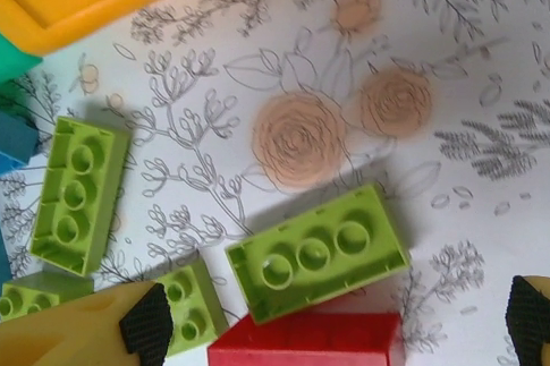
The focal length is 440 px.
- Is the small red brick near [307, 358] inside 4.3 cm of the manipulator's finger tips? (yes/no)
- No.
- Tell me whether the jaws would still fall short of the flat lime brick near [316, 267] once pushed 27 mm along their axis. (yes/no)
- Yes.
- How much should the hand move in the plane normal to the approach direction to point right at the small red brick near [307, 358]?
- Left by 0.9 cm / down by 5.5 cm.
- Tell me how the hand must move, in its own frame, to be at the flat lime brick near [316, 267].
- Left by 0.7 cm / down by 4.3 cm / forward by 5.7 cm.
